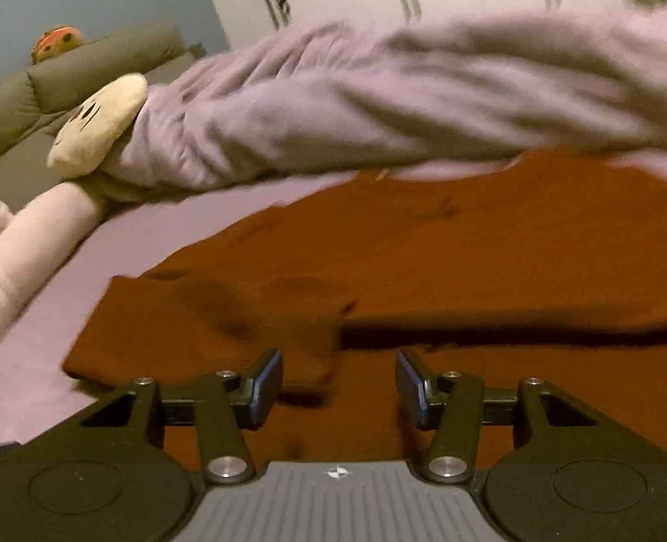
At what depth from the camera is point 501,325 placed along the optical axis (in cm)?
18.2

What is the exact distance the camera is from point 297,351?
0.684 ft

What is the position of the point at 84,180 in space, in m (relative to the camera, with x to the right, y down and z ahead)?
(-0.528, -0.191, 0.644)

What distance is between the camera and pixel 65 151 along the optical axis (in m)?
0.589

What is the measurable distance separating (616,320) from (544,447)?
0.151 m

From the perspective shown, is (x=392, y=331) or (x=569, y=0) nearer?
(x=392, y=331)

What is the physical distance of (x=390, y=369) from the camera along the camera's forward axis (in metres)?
0.202

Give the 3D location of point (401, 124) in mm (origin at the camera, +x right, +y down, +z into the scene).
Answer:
(77, -167, 397)

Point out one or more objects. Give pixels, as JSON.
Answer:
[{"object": "olive headboard", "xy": [8, 112]}]

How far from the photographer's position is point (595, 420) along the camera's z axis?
6.3 centimetres

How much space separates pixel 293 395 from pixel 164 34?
1.833 m

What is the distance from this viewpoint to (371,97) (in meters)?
0.408

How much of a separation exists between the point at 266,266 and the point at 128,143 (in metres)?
0.500

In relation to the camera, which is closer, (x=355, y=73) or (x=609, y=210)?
(x=609, y=210)

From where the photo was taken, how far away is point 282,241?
35.5 centimetres

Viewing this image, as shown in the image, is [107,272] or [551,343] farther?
[107,272]

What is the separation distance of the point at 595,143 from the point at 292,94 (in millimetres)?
386

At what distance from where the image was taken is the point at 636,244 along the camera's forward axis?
0.199 m
